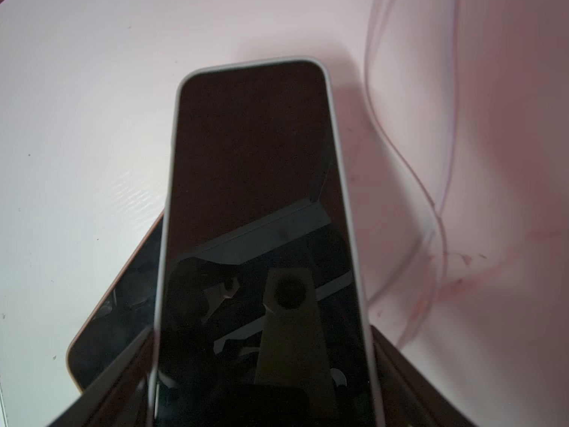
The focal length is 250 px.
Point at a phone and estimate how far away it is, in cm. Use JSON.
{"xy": [265, 357], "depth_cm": 8.8}
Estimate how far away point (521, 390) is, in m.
0.121
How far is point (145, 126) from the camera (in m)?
0.194
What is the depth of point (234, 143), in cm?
12.3
